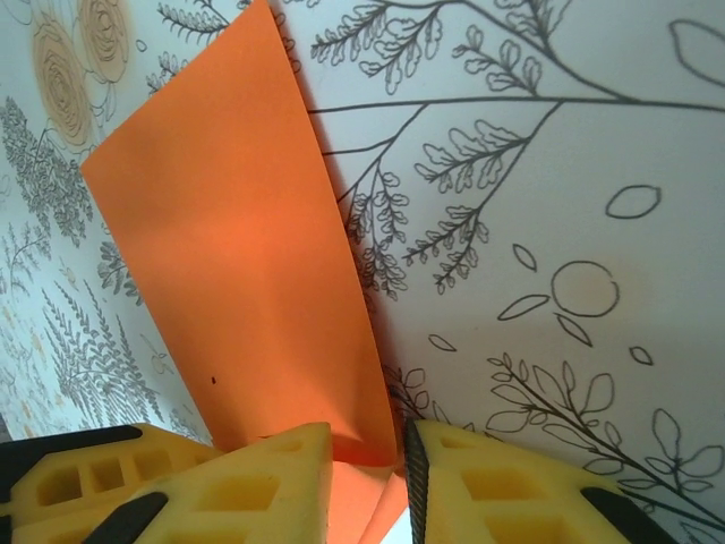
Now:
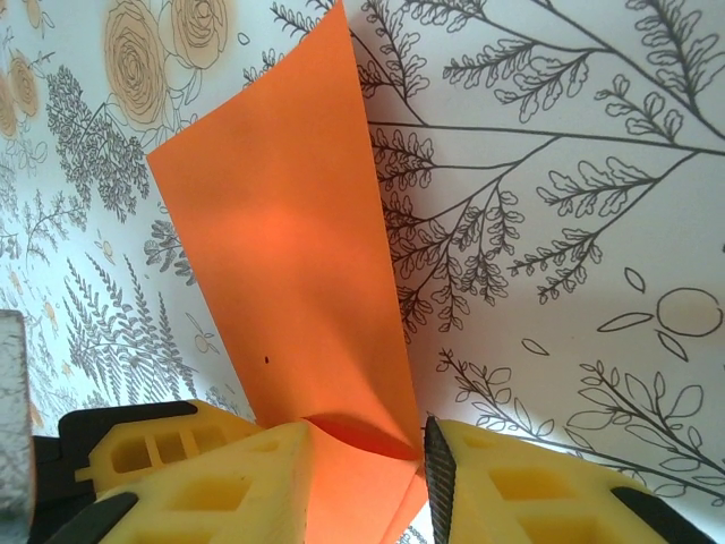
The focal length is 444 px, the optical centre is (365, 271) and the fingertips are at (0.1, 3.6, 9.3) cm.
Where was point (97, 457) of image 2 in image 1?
[21, 490]
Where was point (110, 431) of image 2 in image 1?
[39, 461]
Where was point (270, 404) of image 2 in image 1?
[224, 423]
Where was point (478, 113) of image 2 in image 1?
[349, 91]
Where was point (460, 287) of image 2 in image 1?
[363, 283]
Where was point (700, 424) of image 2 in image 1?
[616, 418]
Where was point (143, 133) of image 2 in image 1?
[79, 154]
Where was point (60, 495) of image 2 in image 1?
out of view
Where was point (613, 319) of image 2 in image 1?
[511, 304]
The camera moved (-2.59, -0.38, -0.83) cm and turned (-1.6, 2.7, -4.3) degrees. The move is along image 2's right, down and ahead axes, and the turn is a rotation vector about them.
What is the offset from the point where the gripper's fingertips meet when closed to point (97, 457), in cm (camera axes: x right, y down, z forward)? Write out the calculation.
Match in image 1: (21, 490)
Lens distortion: small
Corrected for the turn = (21, 490) rotated by (1.6, -2.7, 4.3) degrees = (-25, 455)
Parallax in x = -25 − 97 = -122 px
Pixels from centre = -25 − 365 = -390 px
Depth = (focal length × move right − pixels from centre × move ahead) ÷ parallax = (444 × (-2.59) − (-390) × (-0.83)) ÷ (-122) = (-1149.96 − 323.7) ÷ (-122) = -1473.66 ÷ (-122) = 12.1 cm
Right of the camera ≈ -7.5 cm
Down from the camera ≈ 5.1 cm
From the fingertips = (right, down, depth) − fingertips = (-7.5, 5.1, 12.1) − (0.1, 3.6, 9.3) = (-7.6, 1.5, 2.8) cm
Between the fingers? no
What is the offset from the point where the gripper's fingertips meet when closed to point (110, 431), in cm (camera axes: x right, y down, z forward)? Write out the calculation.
Match in image 1: (39, 461)
Lens distortion: small
Corrected for the turn = (39, 461) rotated by (1.6, -2.7, 4.3) degrees = (-4, 427)
Parallax in x = -4 − 110 = -114 px
Pixels from centre = -4 − 365 = -369 px
Depth = (focal length × move right − pixels from centre × move ahead) ÷ parallax = (444 × (-2.59) − (-369) × (-0.83)) ÷ (-114) = (-1149.96 − 306.27) ÷ (-114) = -1456.23 ÷ (-114) = 12.8 cm
Right of the camera ≈ -7.5 cm
Down from the camera ≈ 4.7 cm
From the fingertips = (right, down, depth) − fingertips = (-7.5, 4.7, 12.8) − (0.1, 3.6, 9.3) = (-7.6, 1.1, 3.5) cm
Between the fingers? no
